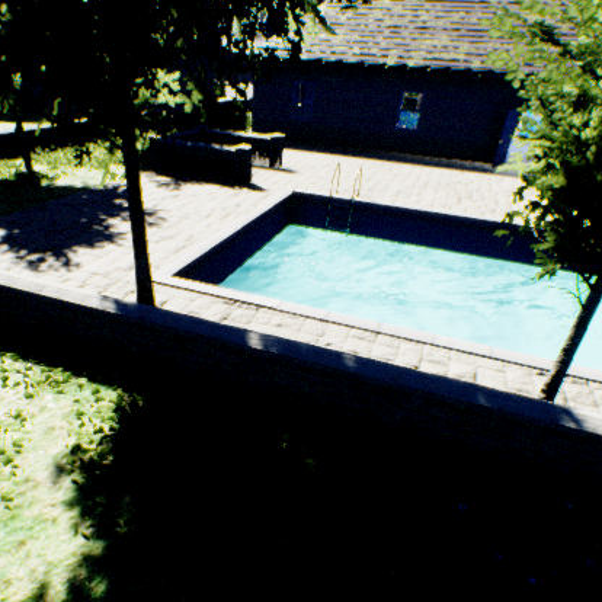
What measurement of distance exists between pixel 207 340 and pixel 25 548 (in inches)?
108

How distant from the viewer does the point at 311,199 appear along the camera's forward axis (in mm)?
14986

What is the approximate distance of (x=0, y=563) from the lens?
3.34 meters

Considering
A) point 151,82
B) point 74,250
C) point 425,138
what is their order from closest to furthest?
point 151,82
point 74,250
point 425,138

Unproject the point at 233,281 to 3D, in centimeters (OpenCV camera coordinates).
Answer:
(-172, -44, 1172)

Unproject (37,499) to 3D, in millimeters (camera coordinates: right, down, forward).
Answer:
(-2429, 1824, 3921)

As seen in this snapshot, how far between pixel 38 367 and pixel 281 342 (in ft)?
10.6

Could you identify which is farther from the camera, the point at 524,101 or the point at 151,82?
the point at 524,101

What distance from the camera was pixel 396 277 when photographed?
15.1 m

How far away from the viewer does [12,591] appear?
10.4 ft

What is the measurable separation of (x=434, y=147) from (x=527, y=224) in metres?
19.3

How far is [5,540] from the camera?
353 cm

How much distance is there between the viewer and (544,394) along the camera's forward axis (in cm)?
561

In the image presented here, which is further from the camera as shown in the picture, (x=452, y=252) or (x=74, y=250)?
(x=452, y=252)

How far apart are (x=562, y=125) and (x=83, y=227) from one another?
30.5 ft

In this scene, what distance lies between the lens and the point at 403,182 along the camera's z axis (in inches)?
692

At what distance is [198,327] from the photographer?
5416 mm

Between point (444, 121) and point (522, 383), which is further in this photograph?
point (444, 121)

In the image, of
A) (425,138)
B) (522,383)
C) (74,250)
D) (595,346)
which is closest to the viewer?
(522,383)

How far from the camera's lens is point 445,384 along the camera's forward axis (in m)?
4.81

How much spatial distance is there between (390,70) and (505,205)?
956 cm

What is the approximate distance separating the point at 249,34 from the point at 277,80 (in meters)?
19.8

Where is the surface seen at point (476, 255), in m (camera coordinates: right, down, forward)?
(5.03, -1.23, 14.20)
